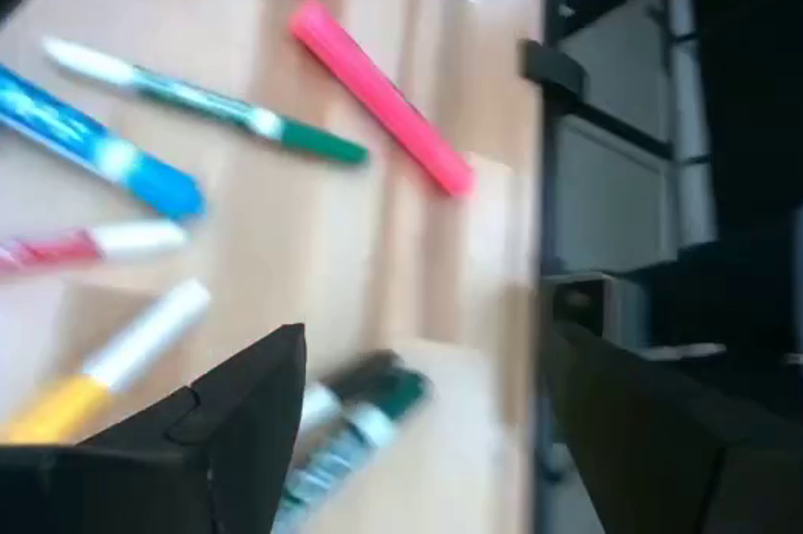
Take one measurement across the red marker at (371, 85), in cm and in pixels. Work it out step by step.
Physical size ≈ 12.2 cm
Endpoints: (298, 10), (470, 187)
Apparent size = √((470 − 298)² + (187 − 10)²) = 247 px
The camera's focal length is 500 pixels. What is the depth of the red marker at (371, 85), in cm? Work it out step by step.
Distance = focal length × physical size / apparent size = 500 × 12.2 / 247 = 24.7 cm
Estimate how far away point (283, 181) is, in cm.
23.1
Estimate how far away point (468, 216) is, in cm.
28.1
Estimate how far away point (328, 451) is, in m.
0.206
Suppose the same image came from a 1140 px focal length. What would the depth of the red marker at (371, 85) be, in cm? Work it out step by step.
Distance = focal length × physical size / apparent size = 1140 × 12.2 / 247 = 56.3 cm
